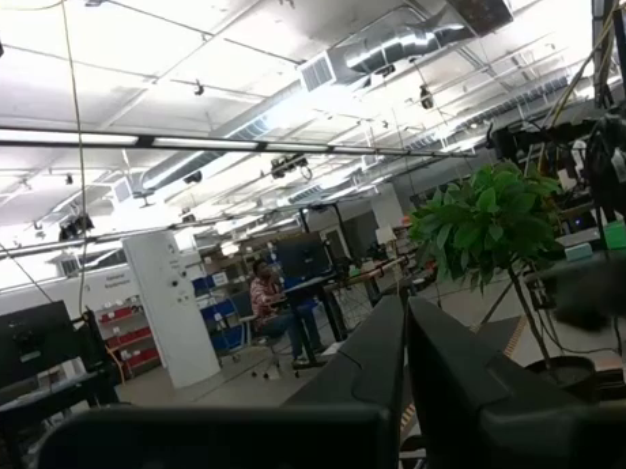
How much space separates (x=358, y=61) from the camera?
11.991ft

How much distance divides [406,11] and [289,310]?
2955 mm

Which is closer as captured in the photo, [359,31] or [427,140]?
[359,31]

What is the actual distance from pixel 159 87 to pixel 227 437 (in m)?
4.140

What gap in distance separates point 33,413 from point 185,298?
2583 mm

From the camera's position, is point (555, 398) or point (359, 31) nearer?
point (555, 398)

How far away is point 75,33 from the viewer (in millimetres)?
3048

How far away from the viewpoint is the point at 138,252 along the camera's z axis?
523.4 centimetres

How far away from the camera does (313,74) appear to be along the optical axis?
3.802 metres

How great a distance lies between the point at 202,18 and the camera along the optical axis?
320.7 centimetres

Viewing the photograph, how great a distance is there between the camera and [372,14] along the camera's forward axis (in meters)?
3.615

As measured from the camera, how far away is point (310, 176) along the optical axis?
17.766ft

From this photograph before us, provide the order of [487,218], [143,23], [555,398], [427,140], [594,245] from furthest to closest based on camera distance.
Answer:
[427,140], [143,23], [594,245], [487,218], [555,398]

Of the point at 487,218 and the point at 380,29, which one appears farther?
the point at 380,29

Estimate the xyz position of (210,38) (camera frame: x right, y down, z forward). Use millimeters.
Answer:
(-759, -1468, 3409)

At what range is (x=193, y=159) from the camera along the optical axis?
482.5 centimetres

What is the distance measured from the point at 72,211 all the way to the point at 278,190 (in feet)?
7.372

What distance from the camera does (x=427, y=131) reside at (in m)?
5.069

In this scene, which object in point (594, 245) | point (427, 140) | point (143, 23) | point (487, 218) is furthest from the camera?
point (427, 140)

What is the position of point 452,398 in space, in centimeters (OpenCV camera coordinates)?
(2.1, 2.5, 6.5)

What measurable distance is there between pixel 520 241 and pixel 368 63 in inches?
136.26

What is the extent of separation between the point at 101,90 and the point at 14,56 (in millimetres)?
619

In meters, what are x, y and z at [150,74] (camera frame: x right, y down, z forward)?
(-1.258, -1.256, 3.609)
